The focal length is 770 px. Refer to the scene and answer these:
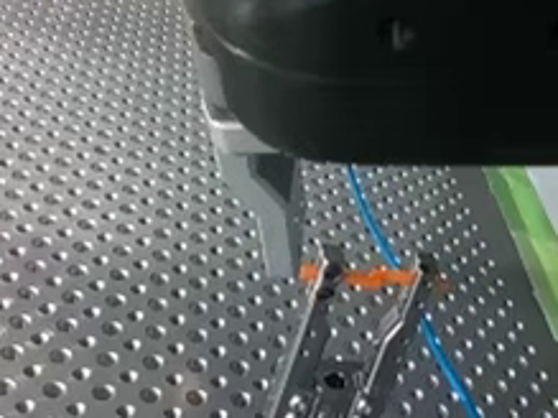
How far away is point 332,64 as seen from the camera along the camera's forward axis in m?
0.081

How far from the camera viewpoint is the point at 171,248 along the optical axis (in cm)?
44.3

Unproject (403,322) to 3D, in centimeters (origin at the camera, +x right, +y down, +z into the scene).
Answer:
(3.2, 2.9, 19.7)

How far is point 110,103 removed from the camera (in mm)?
564

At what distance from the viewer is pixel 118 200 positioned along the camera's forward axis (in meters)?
0.469

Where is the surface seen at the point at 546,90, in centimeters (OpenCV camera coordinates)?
(2.9, -1.3, 8.1)

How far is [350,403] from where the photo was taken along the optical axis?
0.214 meters

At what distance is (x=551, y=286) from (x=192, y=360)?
24.8 cm

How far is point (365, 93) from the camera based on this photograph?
0.274 ft

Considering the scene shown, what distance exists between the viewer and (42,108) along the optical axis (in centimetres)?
53.9

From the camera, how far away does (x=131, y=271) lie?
0.420 metres

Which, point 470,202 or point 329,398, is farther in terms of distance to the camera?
point 470,202

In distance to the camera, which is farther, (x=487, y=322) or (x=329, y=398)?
(x=487, y=322)

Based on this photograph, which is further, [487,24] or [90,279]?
[90,279]

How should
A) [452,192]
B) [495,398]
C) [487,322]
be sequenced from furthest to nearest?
[452,192] → [487,322] → [495,398]

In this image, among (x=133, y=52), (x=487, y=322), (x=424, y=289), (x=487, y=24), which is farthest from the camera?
(x=133, y=52)

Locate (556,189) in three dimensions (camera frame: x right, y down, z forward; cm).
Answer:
(22.5, -1.6, 60.9)

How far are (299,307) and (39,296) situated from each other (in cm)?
12.9

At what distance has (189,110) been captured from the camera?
579mm

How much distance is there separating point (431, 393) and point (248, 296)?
110 mm

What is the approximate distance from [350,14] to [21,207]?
0.398 metres

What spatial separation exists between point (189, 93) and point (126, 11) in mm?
147

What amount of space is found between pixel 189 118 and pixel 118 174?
9.6 centimetres
